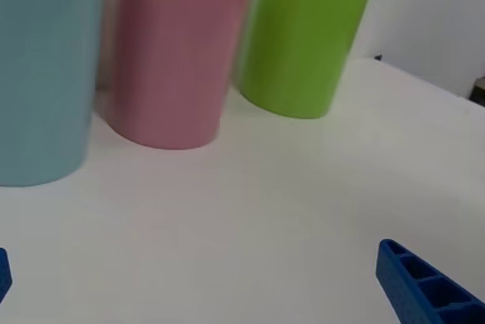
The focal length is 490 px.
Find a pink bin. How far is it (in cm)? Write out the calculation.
Pixel: (178, 26)
Edge pixels: (115, 36), (232, 54)
Size in pixels = √((232 - 115)² + (54 - 36)²) = 118 px
True size ≈ 14.0 cm
Distance from the camera = focal length · true size / size in pixels = 490 · 14.0 / 118 = 58.1 cm
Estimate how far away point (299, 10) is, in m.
0.684
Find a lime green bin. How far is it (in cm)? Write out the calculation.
Pixel: (305, 24)
Edge pixels: (254, 24), (350, 46)
Size in pixels = √((350 - 254)² + (46 - 24)²) = 98 px
True size ≈ 14.6 cm
Distance from the camera = focal length · true size / size in pixels = 490 · 14.6 / 98 = 73.0 cm
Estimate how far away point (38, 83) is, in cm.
44.5
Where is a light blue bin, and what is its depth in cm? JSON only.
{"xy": [18, 38], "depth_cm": 41.9}
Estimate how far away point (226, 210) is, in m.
0.513
